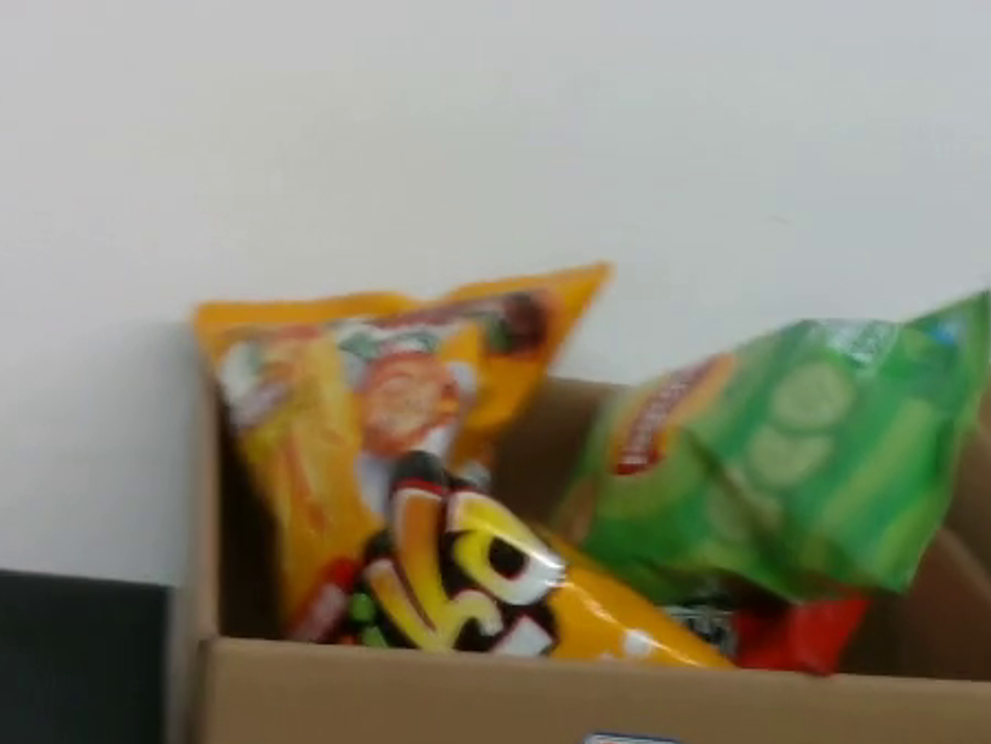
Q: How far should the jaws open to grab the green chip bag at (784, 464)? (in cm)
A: About 9.8 centimeters.
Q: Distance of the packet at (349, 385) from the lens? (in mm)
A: Roughly 469 millimeters.
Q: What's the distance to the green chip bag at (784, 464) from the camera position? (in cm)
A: Estimated at 43.8 centimeters.
